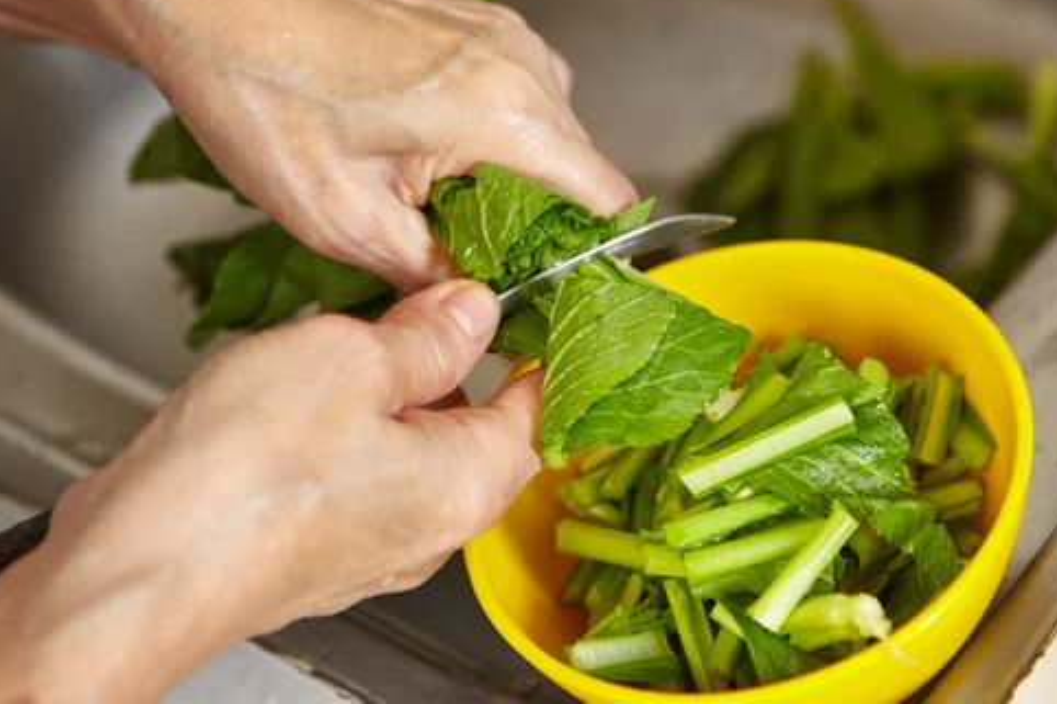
2 centimetres wide hole, the green stalk at (768, 448) pass or not
Return a boolean. true
Measure longest side of the green stalk at (768, 448). In cm, please. around 4.3 centimetres
How far is the green stalk at (768, 448) away from the bunch of greens at (496, 244)? In cm, please. around 8.0 centimetres
How much length does the pile of cut vegetables have? In cm, please. around 11.1 centimetres
